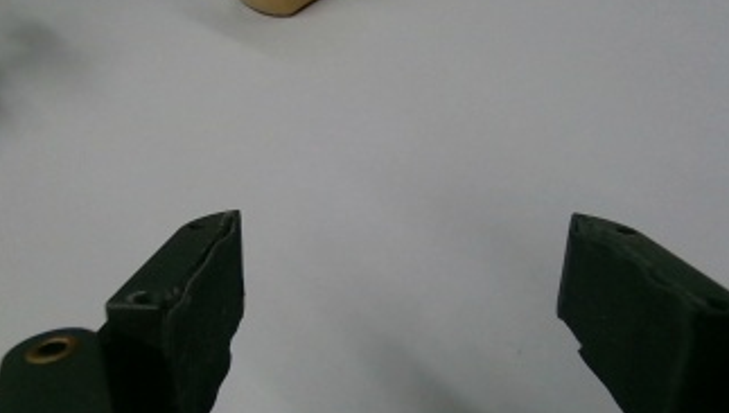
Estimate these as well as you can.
Any idea how far pixel column 357, row 317 is from pixel column 335, row 244, in centimeters? Tell me briefly.
Answer: They're about 3.2 centimetres apart.
how far away is pixel column 335, row 244 from the camera in this shot
Give it in centimeters. Tell me briefly.
Answer: It's roughly 18.6 centimetres from the lens.
Give the depth of pixel column 687, row 251 relative to the camera. Give it in centimeters. Tell me briefly.
Answer: Approximately 15.5 centimetres.
Does pixel column 357, row 317 appear closer to the camera than pixel column 190, row 147 in this picture?
Answer: yes
What's the range from the camera to pixel column 671, row 7, in centimeters? Tell me briefly.
Answer: Roughly 22.8 centimetres from the viewpoint.
Distance of pixel column 283, row 357 from the lens, in centimeters? Tell me briefly.
Answer: Around 16.2 centimetres.
I want to know how far pixel column 143, row 323 is from the camera. Give it in centimeters. Tell me briefly.
Answer: The camera is 6.6 centimetres from pixel column 143, row 323.
